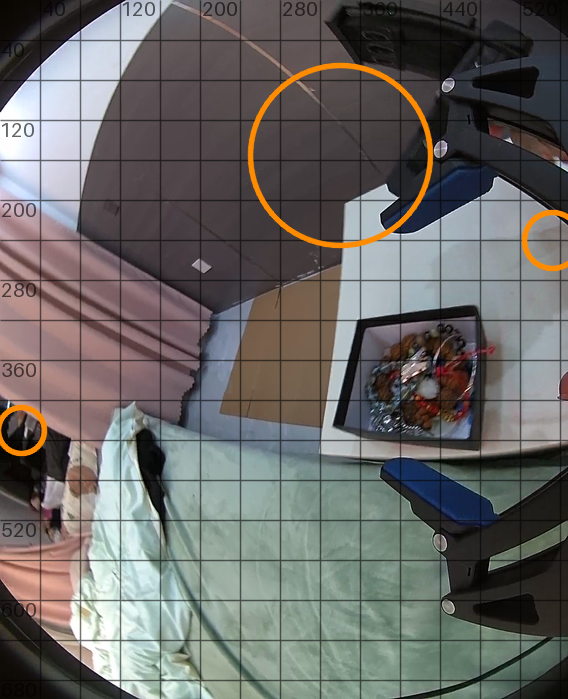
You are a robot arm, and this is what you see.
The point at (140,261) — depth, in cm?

133.9

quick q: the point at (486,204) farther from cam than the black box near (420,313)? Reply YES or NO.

YES

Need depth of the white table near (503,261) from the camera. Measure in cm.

21.9

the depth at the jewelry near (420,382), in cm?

20.3

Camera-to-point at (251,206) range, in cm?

91.0

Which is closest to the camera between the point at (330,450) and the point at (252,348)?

point at (330,450)

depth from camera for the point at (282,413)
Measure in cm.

98.8

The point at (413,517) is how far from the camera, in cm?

18.4

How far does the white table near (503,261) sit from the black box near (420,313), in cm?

13.4

